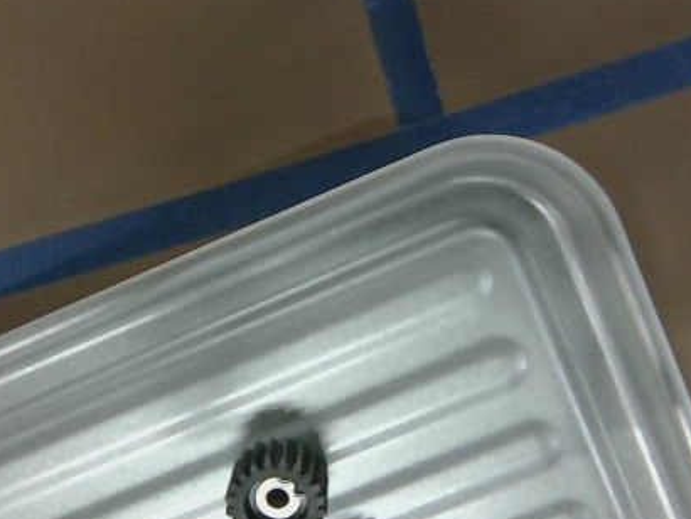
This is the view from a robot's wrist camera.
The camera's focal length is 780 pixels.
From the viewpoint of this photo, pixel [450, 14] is 0.162 meters away.
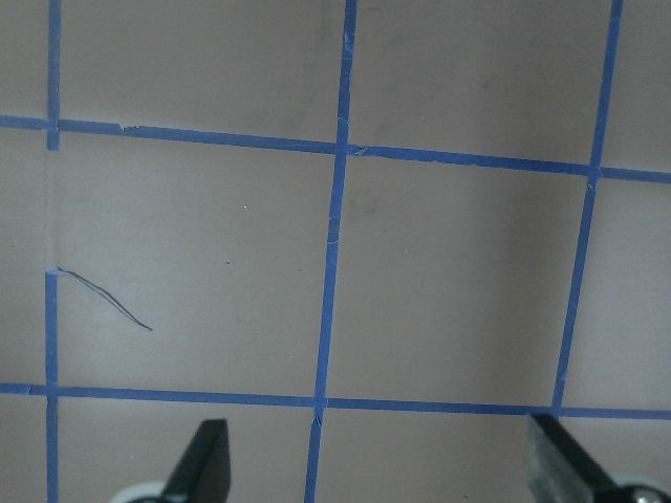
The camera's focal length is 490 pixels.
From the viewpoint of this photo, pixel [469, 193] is 0.448 meters away.
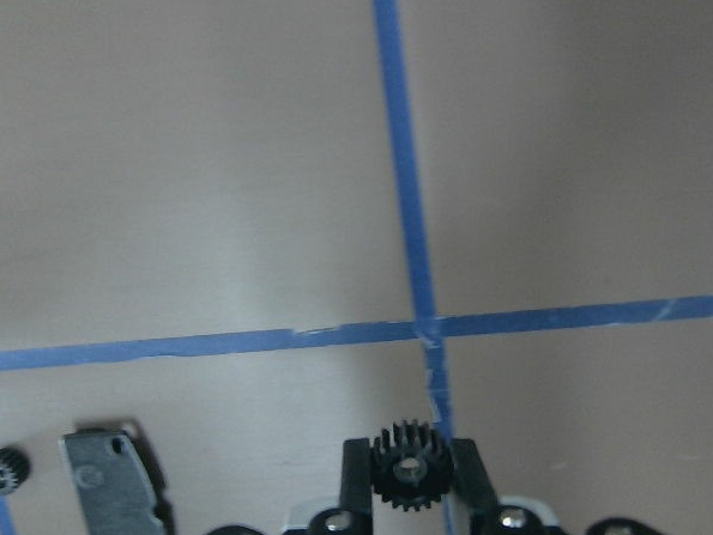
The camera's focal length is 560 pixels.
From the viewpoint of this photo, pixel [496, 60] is 0.219 meters away.
